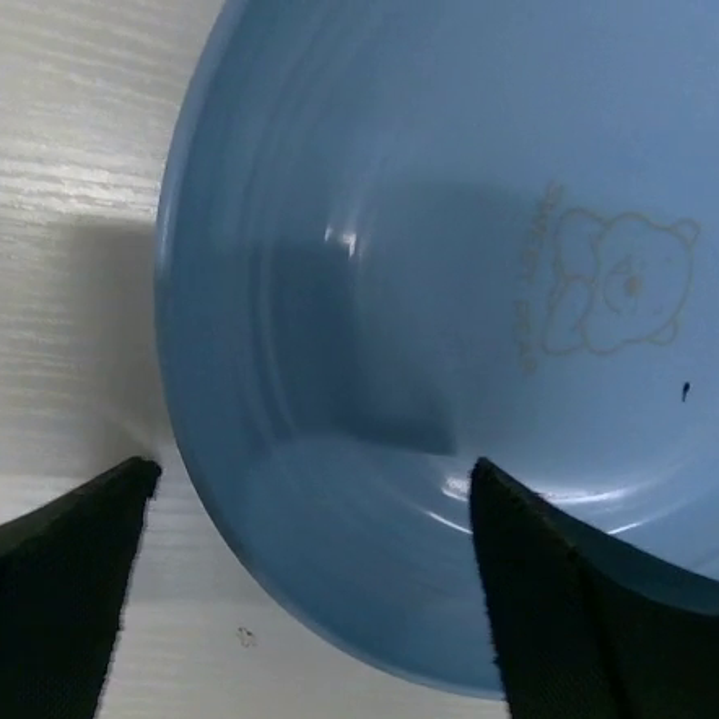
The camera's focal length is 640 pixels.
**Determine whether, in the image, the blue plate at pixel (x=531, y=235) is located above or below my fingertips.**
Above.

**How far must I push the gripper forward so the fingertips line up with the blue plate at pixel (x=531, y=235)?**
3.5 centimetres.

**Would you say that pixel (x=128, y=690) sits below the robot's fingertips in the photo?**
Yes.

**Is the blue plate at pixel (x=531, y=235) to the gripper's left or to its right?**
Right.

